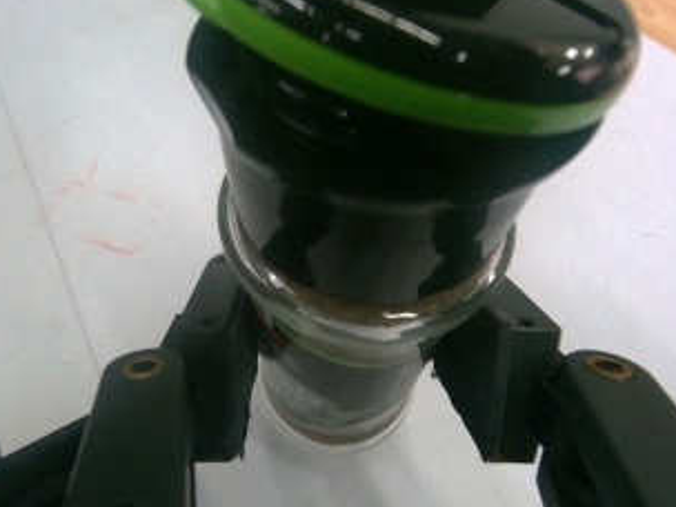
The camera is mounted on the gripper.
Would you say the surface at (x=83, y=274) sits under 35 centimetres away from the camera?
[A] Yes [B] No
[A]

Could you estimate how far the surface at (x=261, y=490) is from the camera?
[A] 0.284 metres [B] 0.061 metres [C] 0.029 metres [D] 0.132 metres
[D]

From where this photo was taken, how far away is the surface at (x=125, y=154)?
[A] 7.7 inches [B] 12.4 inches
[A]

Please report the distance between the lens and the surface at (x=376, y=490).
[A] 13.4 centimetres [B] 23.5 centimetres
[A]

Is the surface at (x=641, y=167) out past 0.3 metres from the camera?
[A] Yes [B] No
[B]

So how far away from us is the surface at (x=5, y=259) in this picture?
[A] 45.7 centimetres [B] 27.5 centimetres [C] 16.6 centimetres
[C]

